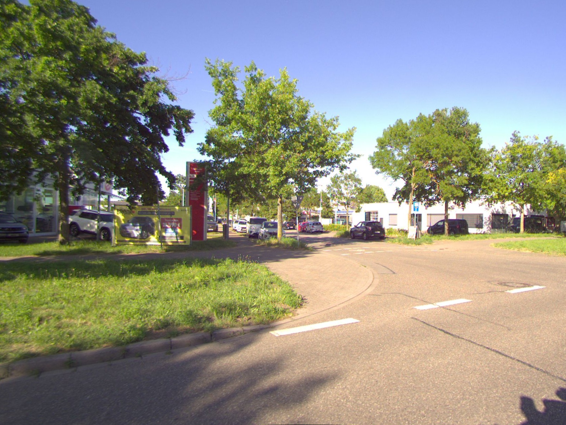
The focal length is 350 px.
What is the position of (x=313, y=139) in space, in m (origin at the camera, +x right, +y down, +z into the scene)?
(1.76, -4.00, 19.76)

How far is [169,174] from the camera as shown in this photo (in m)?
15.6

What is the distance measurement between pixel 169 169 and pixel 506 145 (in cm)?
3203

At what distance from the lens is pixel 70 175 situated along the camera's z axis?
1918 cm

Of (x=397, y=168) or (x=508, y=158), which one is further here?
(x=508, y=158)

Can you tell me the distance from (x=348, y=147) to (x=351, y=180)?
1427 centimetres

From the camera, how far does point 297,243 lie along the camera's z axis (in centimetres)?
1970

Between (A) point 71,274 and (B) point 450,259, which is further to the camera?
(B) point 450,259

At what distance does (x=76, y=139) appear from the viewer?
1252cm

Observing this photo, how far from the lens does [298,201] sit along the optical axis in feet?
64.6

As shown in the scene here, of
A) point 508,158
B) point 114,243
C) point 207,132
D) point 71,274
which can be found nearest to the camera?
point 71,274

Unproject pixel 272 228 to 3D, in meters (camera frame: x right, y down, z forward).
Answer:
(-0.73, 1.09, 24.78)

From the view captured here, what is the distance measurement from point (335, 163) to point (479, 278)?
13.7 m

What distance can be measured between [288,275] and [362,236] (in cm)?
2195

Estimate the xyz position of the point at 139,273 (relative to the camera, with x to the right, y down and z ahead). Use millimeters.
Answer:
(-3649, 1488, 9154)

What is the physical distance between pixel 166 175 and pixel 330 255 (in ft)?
26.8

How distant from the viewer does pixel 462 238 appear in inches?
963

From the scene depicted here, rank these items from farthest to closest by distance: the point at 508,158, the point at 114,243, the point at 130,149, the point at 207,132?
the point at 508,158 → the point at 207,132 → the point at 114,243 → the point at 130,149

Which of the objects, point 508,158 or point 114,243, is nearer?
point 114,243

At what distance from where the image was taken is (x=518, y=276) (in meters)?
9.04

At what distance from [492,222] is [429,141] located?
29.5 metres

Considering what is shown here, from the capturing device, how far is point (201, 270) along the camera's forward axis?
8.42 metres

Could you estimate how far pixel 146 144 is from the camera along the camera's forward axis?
1552 centimetres
